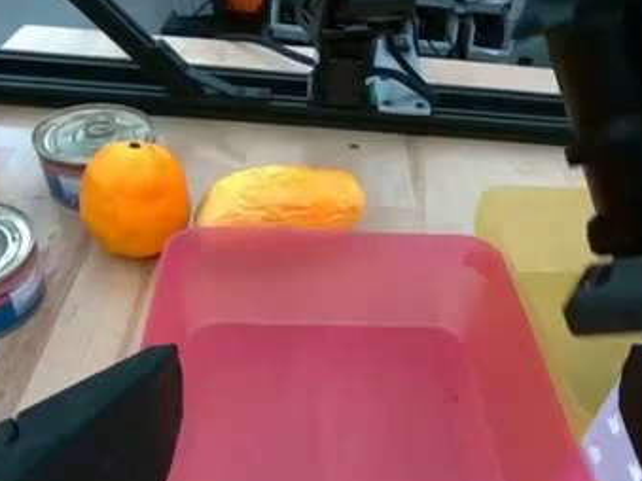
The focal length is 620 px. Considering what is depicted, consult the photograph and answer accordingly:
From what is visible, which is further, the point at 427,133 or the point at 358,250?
the point at 427,133

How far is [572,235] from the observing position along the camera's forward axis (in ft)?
1.432

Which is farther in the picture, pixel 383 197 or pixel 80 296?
pixel 383 197

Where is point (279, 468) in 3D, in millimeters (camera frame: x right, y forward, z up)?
(-21, 311, -117)

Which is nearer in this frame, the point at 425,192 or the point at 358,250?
the point at 358,250

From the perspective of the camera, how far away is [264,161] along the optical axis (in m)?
0.539

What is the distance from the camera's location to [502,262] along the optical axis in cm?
34.1

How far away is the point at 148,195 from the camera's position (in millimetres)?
398

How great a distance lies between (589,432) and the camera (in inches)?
9.90

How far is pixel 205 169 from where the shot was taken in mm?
524

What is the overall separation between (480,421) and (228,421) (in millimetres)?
141

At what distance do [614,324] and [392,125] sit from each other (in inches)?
14.57

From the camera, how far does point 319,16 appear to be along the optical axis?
19.96 inches

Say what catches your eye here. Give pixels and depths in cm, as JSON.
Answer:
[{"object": "pink tray", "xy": [356, 391], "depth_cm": 35.3}]

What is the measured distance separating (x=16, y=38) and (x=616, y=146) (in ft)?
2.049

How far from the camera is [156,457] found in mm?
93

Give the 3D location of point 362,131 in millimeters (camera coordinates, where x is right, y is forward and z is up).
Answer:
(41, 593, 104)

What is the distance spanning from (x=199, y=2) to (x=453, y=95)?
2284mm
